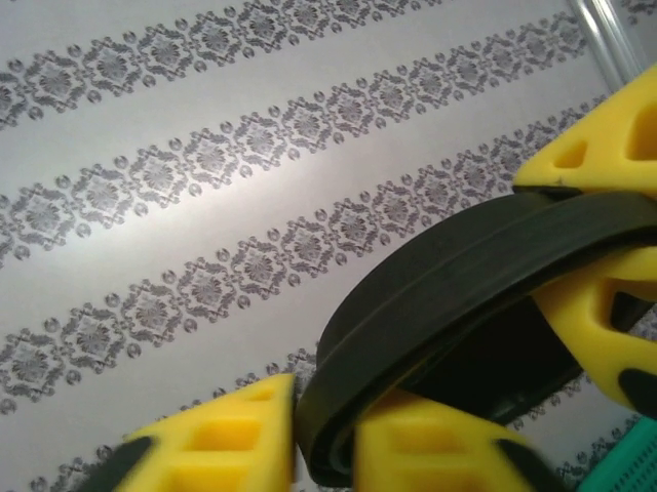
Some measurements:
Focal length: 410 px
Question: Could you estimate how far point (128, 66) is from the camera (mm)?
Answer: 453 millimeters.

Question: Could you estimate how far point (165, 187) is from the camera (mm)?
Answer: 442 millimeters.

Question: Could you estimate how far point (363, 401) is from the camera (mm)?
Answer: 69 millimeters.

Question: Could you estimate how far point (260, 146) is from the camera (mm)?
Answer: 471 millimeters.

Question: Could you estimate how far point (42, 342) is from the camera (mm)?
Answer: 395 millimeters.

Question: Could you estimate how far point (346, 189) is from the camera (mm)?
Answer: 485 millimeters.

